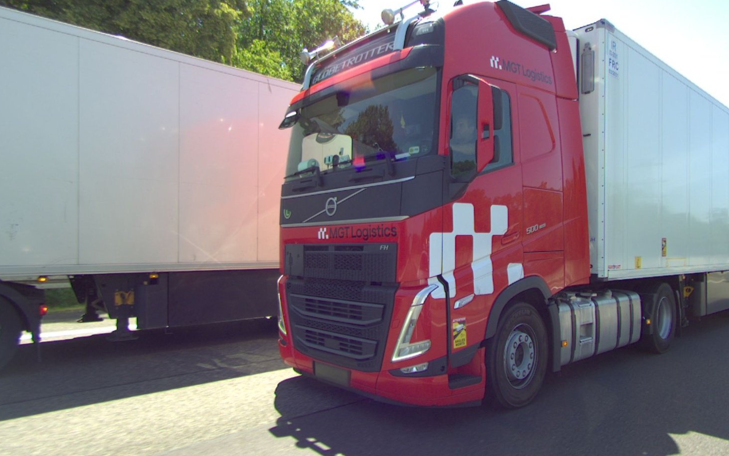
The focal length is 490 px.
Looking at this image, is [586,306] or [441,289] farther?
[586,306]

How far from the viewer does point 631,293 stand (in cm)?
637

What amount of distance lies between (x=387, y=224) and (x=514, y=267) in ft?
4.05

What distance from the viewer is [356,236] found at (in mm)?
5161

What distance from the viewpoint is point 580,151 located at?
5508 mm

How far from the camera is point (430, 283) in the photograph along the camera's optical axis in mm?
4327

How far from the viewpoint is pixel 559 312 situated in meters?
5.30

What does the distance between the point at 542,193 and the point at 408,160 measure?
1.42 m

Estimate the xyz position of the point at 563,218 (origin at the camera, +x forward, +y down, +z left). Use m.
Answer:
(5.16, -0.09, -2.07)

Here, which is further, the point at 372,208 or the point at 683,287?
the point at 683,287

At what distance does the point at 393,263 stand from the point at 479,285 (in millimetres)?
880

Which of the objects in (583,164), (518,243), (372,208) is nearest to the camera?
(518,243)

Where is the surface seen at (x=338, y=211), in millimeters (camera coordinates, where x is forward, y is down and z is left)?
(5392, -173, 283)

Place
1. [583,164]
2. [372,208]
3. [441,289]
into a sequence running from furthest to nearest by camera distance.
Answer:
[583,164] > [372,208] > [441,289]

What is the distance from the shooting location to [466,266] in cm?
420

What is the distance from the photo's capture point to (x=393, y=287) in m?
4.69

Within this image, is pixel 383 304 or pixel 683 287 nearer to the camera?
pixel 383 304

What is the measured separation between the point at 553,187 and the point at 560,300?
119 centimetres

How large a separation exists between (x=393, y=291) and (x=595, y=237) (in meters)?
2.56

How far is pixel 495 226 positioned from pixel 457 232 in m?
0.42

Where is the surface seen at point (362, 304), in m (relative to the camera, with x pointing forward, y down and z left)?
(4.99, 0.75, 0.02)

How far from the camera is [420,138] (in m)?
6.34

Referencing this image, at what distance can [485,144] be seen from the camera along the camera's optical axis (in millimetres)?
4666
